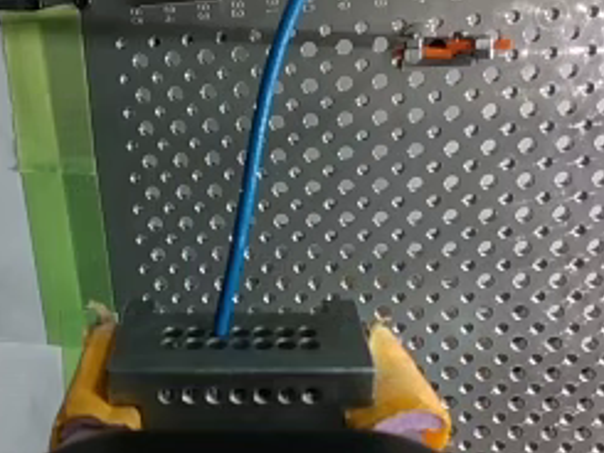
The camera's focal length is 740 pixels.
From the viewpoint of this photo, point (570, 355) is 47 centimeters away.
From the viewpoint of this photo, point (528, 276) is 46 centimeters away.
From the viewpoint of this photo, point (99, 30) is 43 centimeters away.
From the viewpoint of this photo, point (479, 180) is 44 centimeters away.
